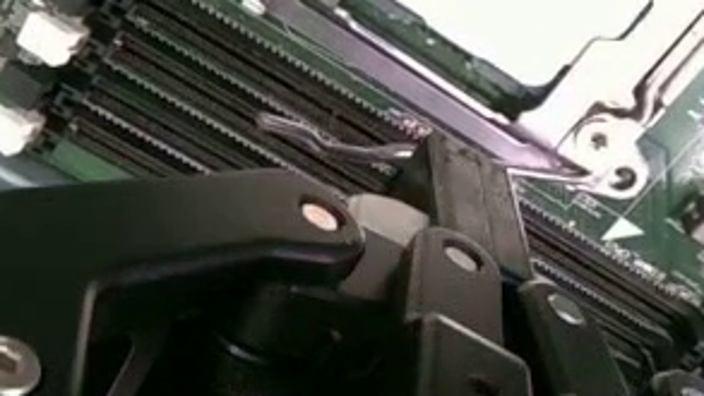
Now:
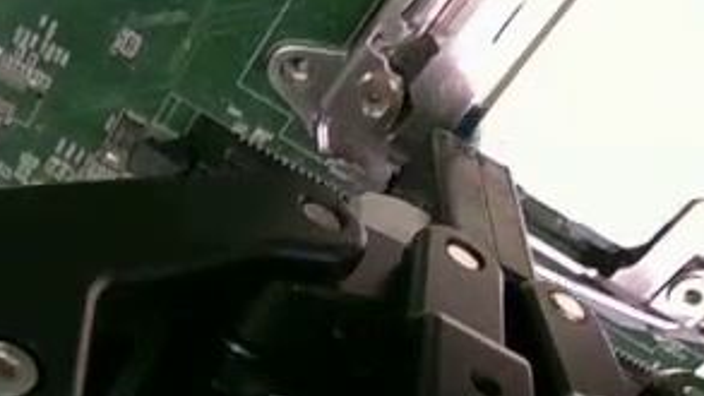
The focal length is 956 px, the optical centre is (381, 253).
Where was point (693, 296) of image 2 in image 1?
[598, 140]
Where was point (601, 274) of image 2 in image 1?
[510, 119]
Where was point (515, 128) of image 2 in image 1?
out of view
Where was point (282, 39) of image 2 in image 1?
out of view
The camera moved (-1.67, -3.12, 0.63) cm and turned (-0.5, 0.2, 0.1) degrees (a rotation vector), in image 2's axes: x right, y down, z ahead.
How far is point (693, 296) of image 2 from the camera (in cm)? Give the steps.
Match in image 1: (598, 140)
Lens distortion: small
With the camera's turn undone = (598, 140) rotated by (0.5, -0.2, -0.1) degrees = (595, 131)
Parallax in y = 131 − 296 = -165 px
Pixels from centre = 131 − 253 = -122 px
Depth = (focal length × move down − pixels from centre × move ahead) / parallax = (956 × (-3.12) − (-122) × 0.63) / (-165) = (-2982.72 − (-76.86)) / (-165) = -2905.86 / (-165) = 17.6 cm
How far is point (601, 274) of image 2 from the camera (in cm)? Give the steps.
Match in image 1: (510, 119)
Lens distortion: small
With the camera's turn undone = (510, 119) rotated by (0.5, -0.2, -0.1) degrees = (507, 110)
Parallax in y = 110 − 274 = -164 px
Pixels from centre = 110 − 253 = -143 px
Depth = (focal length × move down − pixels from centre × move ahead) / parallax = (956 × (-3.12) − (-143) × 0.63) / (-164) = (-2982.72 − (-90.09)) / (-164) = -2892.63 / (-164) = 17.6 cm
